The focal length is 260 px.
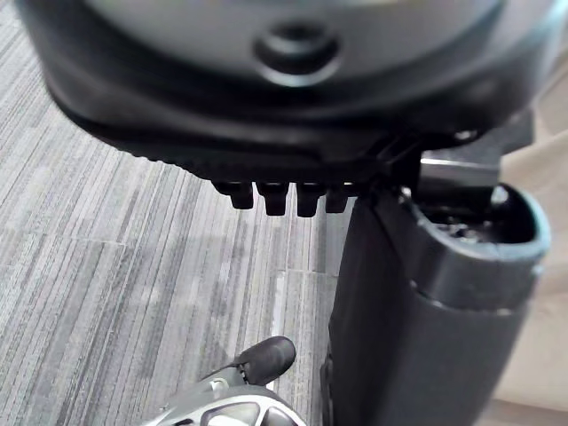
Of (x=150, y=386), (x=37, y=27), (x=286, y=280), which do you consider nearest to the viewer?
(x=37, y=27)

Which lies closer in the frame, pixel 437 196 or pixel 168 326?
pixel 437 196

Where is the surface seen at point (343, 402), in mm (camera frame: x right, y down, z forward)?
(12, 46, 70)

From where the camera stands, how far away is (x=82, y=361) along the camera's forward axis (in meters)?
0.492

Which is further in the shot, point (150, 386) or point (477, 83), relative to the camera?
point (150, 386)

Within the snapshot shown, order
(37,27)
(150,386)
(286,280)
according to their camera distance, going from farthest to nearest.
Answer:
(286,280) → (150,386) → (37,27)

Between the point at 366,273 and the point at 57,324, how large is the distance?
67.8 centimetres

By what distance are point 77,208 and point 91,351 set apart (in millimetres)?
316

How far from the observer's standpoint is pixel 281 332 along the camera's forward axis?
1.921 ft

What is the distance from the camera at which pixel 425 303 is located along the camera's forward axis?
48 mm

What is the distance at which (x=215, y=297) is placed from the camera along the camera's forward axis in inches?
22.63

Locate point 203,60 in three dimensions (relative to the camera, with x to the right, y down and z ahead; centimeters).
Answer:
(-1.5, -2.7, 4.2)

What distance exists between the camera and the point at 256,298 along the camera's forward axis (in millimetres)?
597

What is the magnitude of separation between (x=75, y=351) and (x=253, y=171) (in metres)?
0.640

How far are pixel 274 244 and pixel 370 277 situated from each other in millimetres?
602

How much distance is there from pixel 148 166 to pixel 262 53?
2.425 feet

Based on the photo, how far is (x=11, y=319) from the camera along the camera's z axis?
0.494 m

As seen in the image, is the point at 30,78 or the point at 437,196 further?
the point at 30,78

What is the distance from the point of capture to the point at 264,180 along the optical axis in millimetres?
75

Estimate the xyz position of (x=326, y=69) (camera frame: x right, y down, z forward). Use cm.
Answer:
(0.5, -2.6, 4.3)

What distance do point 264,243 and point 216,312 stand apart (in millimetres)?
191

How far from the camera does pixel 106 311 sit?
1.731 feet

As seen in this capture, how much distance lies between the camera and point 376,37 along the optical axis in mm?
39
